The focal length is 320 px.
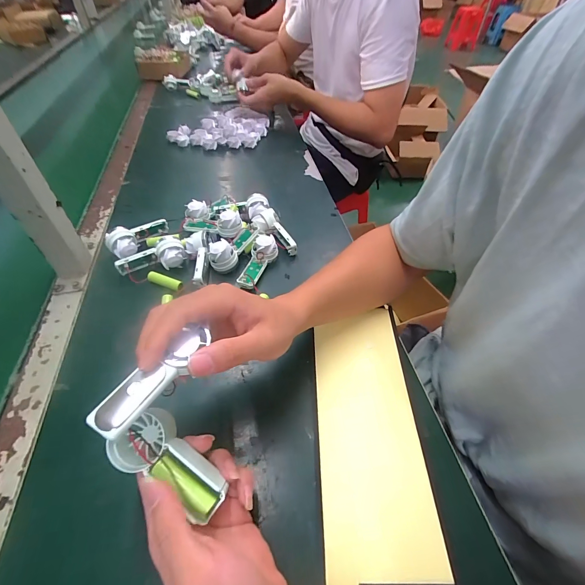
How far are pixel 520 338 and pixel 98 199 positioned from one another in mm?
653

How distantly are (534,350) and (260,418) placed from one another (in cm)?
25.2

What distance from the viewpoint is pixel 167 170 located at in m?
0.647

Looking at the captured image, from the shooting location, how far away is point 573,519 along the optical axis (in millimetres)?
241

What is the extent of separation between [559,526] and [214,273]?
43.7 centimetres

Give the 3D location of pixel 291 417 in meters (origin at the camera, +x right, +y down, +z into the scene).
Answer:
(-0.001, 0.132, 0.332)

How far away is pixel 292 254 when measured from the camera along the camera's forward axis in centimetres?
49.1

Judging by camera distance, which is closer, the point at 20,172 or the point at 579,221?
the point at 579,221

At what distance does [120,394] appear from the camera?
0.209 m

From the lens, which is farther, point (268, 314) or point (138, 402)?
point (268, 314)

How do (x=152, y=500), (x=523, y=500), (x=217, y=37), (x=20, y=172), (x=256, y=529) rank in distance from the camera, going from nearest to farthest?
1. (x=152, y=500)
2. (x=256, y=529)
3. (x=523, y=500)
4. (x=20, y=172)
5. (x=217, y=37)

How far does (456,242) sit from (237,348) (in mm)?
236

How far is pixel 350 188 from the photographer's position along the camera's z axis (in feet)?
3.382

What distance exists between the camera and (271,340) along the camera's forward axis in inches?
9.82

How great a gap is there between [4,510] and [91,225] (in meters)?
0.399

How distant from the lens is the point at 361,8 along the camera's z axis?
710 mm

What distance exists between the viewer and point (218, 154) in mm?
695

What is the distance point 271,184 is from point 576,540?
625 mm

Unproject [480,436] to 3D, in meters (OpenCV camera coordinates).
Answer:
(0.203, 0.156, 0.341)

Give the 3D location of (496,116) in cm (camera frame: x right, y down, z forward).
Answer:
(15.6, -13.5, 24.2)

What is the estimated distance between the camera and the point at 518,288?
0.827 ft

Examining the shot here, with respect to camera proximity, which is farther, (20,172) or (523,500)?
(20,172)

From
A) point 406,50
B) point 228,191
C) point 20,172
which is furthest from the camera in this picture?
point 406,50
